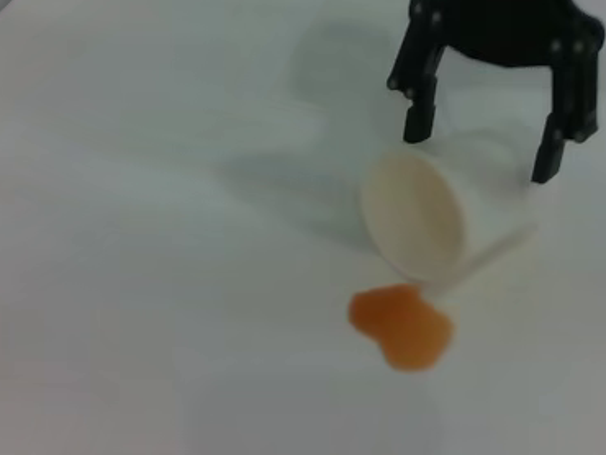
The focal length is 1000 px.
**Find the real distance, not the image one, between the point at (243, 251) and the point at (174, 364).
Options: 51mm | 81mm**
81mm

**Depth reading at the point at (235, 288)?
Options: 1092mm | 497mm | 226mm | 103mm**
497mm

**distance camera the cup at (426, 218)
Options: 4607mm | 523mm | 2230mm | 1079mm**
523mm

